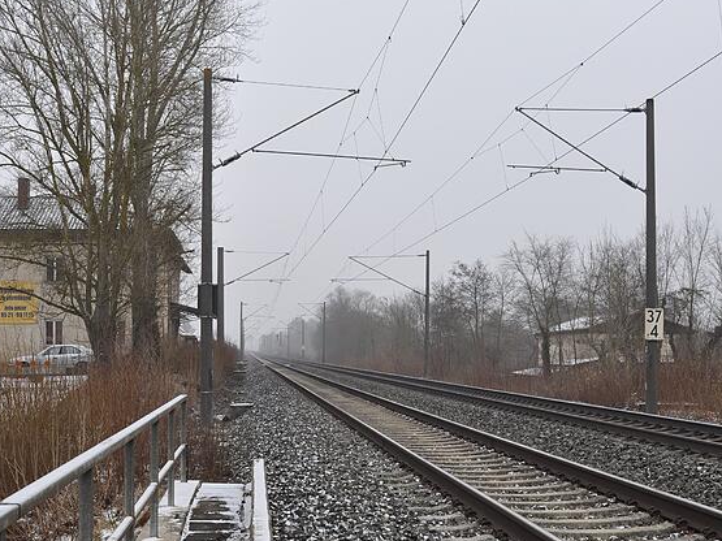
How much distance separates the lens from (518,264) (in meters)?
56.0

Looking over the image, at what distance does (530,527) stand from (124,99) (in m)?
21.0

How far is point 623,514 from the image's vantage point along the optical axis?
894cm

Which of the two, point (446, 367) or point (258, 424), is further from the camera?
point (446, 367)

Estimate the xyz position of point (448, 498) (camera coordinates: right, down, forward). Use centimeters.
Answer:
(97, 255, 989)

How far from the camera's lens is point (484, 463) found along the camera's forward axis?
1268 centimetres

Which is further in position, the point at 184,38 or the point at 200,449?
the point at 184,38

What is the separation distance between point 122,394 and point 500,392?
68.3ft

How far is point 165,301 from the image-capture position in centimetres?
2759

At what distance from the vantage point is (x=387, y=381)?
134 feet

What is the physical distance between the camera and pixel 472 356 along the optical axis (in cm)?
6127

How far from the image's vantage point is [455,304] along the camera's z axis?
208 ft

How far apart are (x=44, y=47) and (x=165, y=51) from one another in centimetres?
353

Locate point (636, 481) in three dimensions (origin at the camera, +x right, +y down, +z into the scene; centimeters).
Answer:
(348, 267, 1123)

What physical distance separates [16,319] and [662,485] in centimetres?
3395

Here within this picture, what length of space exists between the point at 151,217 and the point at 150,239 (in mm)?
1243

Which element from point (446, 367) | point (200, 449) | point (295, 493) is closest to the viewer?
point (295, 493)

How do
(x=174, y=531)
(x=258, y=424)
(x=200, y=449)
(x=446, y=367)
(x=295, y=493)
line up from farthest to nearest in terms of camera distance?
1. (x=446, y=367)
2. (x=258, y=424)
3. (x=200, y=449)
4. (x=295, y=493)
5. (x=174, y=531)

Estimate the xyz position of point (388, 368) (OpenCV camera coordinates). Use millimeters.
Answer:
(1982, 7147, 64223)

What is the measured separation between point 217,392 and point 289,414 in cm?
831

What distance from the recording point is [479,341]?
205 feet

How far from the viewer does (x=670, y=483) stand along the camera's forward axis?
36.3 feet
